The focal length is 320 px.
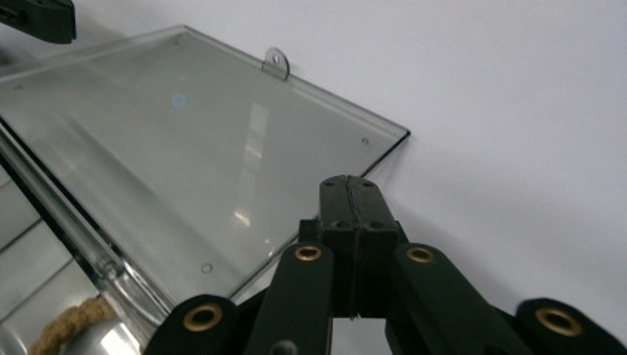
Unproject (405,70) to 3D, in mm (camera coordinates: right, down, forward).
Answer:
(54, -63, 185)

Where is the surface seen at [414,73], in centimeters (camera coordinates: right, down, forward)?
(5.9, -6.0, 18.3)

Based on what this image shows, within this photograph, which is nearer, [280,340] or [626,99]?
[280,340]

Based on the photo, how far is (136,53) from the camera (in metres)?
0.230

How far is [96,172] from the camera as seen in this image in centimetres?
17.3

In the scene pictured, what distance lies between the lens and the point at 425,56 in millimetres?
189

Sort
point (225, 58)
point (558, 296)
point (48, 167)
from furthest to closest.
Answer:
point (225, 58), point (48, 167), point (558, 296)

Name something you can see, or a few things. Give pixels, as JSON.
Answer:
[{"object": "rope", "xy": [70, 323]}]

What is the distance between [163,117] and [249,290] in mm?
127

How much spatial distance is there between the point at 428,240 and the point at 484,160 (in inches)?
1.92

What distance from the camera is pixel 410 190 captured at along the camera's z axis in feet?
0.470

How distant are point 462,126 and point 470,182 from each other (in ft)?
0.107

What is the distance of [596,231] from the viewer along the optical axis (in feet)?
0.403

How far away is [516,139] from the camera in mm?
150

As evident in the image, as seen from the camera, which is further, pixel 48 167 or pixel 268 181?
pixel 48 167

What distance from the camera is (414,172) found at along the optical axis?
148 millimetres

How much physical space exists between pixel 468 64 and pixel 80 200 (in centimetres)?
22.2

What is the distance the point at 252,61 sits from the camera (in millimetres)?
208
